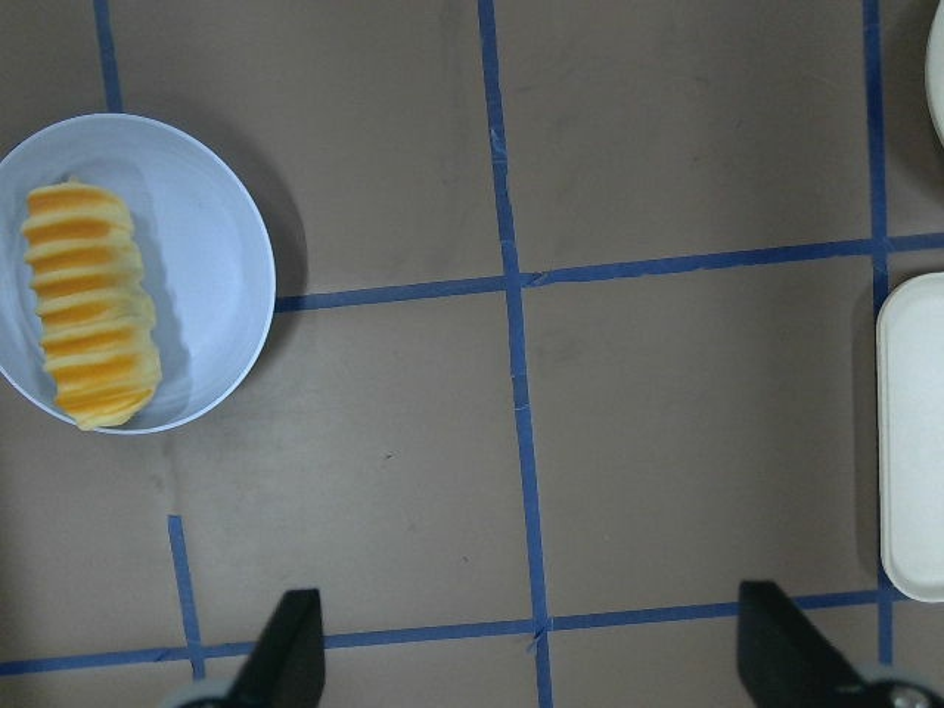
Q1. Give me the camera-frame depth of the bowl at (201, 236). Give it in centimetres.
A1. 45.0 centimetres

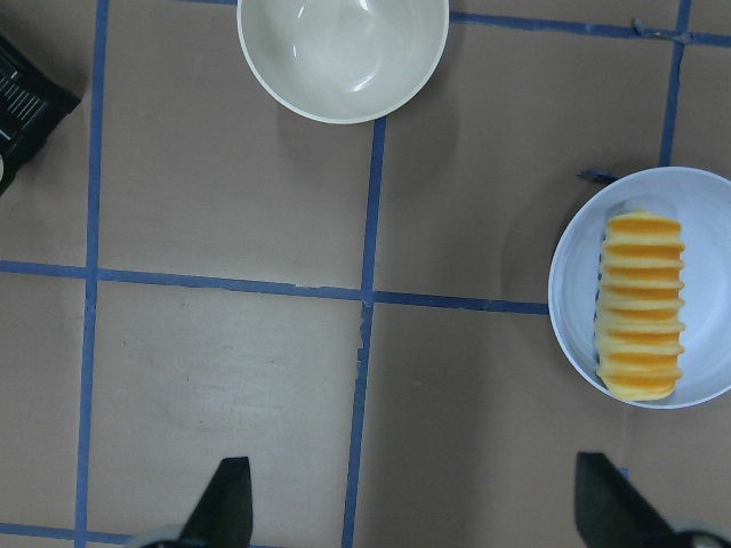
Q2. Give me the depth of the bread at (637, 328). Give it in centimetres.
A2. 41.3 centimetres

